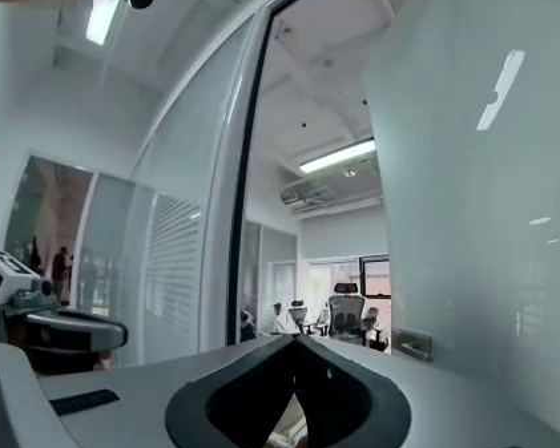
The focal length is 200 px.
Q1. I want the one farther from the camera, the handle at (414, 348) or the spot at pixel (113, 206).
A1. The spot at pixel (113, 206).

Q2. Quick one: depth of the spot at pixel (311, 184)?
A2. About 418.0cm.

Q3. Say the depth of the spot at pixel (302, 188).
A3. About 435.1cm.

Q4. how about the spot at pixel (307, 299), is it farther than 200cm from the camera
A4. Yes.

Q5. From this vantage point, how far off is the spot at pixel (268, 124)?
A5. About 313.4cm.

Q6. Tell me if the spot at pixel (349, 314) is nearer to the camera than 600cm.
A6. Yes.

